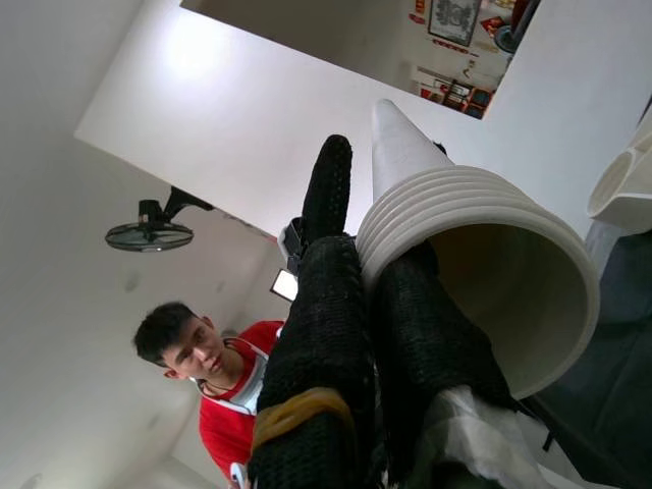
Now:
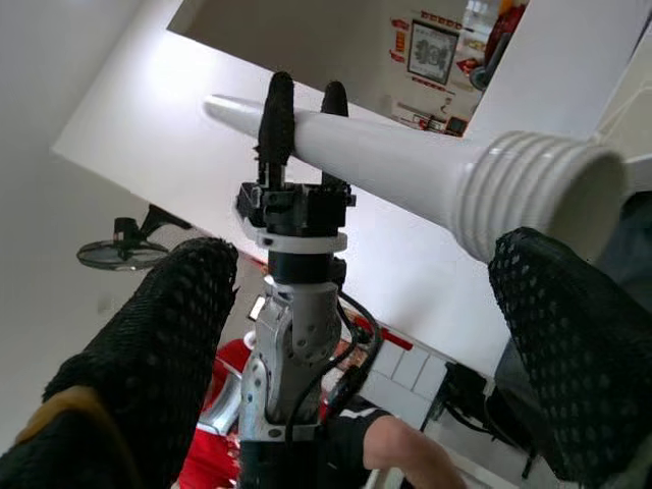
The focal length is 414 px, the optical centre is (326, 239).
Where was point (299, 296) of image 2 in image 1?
moved
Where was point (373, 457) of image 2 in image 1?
hidden
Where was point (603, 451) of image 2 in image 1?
on the gripper
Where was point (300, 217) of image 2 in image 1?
moved
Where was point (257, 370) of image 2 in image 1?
moved
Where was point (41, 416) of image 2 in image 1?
on the gripper
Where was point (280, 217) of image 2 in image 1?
moved
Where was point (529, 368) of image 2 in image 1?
on the gripper
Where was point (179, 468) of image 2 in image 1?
on the gripper
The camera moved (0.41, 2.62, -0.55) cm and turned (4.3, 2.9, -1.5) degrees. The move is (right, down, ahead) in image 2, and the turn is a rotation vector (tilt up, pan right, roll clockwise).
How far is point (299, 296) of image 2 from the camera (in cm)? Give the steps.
Same point in image 1: it moved, so can't triangulate
Depth: about 29.3 cm
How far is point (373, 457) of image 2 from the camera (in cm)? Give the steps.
Same point in image 1: hidden, so can't triangulate
Depth: about 79.8 cm
